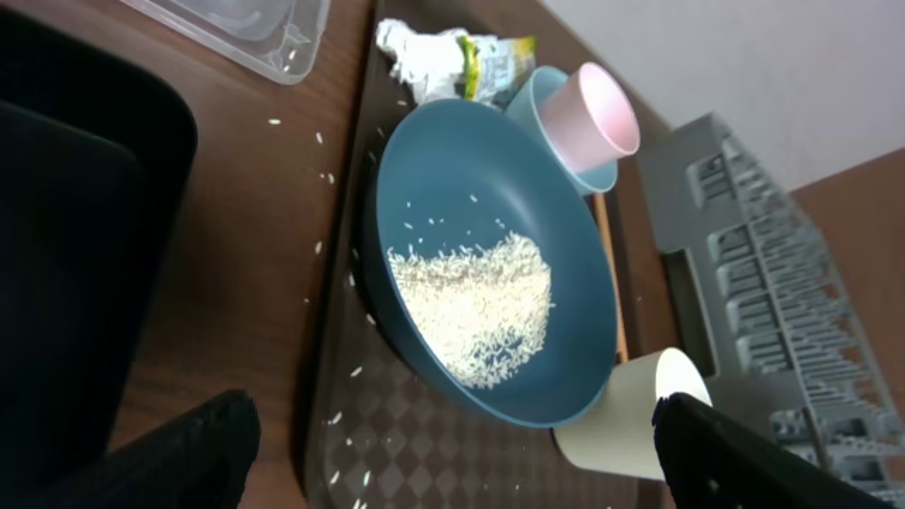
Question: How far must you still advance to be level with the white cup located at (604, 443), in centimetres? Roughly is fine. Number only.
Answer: 13

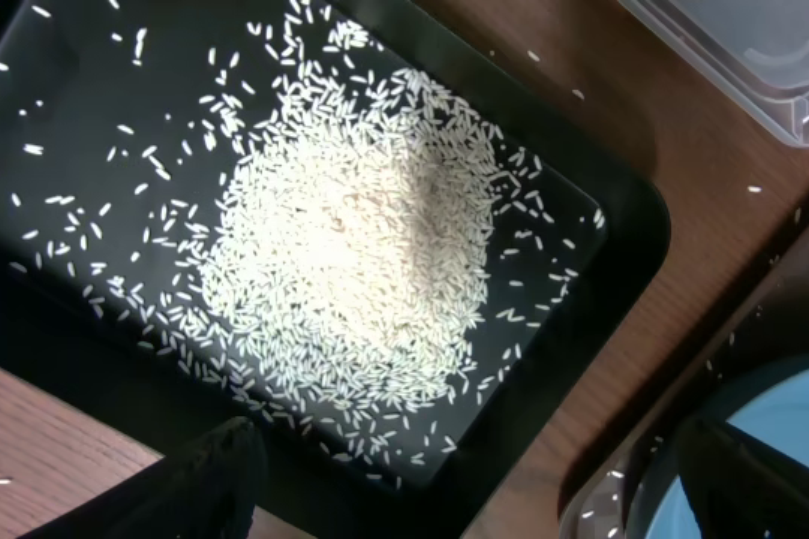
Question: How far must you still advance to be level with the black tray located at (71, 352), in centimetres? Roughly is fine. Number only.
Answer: 9

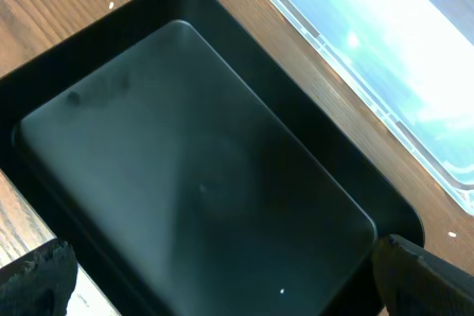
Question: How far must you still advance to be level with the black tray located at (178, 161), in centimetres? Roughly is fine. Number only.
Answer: 15

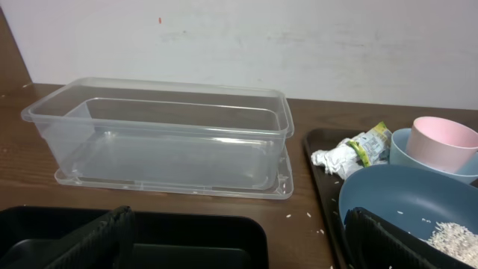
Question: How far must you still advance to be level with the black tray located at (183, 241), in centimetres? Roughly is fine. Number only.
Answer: 11

